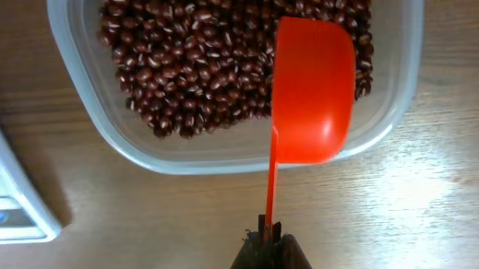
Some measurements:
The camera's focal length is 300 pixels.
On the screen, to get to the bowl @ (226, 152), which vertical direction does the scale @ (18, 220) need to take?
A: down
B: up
B
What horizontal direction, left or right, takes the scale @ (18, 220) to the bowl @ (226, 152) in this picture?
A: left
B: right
B
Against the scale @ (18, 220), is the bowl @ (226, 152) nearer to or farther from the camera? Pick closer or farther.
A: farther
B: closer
B
